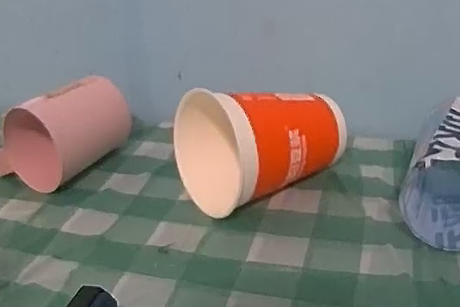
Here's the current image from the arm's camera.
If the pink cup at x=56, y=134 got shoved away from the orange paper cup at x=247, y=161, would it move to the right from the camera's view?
no
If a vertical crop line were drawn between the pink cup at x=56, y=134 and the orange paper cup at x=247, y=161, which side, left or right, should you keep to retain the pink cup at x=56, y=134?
left
